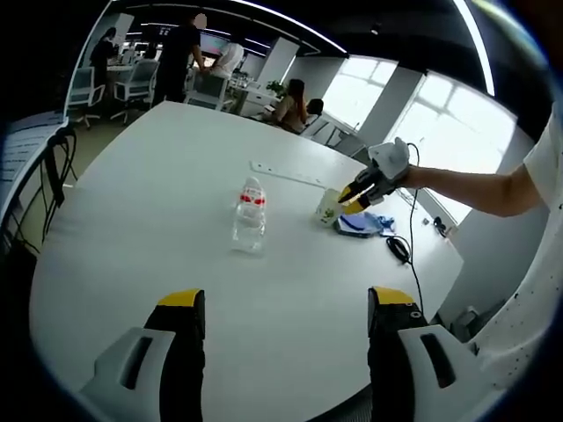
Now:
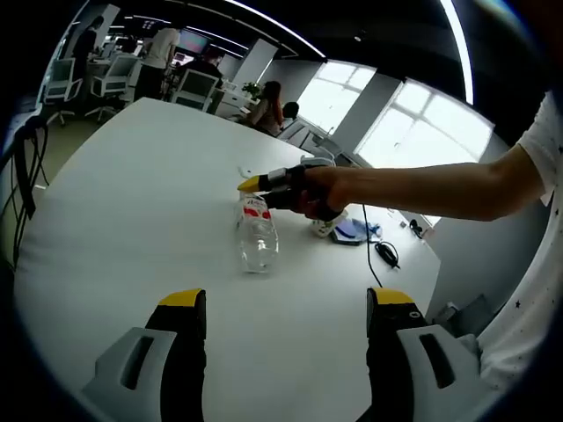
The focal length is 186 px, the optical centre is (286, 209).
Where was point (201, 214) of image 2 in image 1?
[205, 201]
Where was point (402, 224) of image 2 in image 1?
[425, 221]
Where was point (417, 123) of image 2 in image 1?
[441, 117]
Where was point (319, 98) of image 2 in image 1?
[344, 94]
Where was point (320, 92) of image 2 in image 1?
[344, 88]
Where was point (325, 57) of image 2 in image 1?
[347, 53]
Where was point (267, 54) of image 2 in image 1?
[290, 52]
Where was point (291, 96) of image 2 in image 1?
[316, 92]
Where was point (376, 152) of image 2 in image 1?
hidden
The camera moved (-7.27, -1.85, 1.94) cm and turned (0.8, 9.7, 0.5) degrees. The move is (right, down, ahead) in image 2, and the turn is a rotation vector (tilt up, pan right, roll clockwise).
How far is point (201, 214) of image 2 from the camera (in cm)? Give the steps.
In image 1: (205, 201)
Lens distortion: too large to triangulate
Depth by eye ≈ 29.6 cm
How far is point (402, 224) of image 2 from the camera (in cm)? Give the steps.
In image 1: (425, 221)
Lens distortion: too large to triangulate
Depth by eye ≈ 129.2 cm
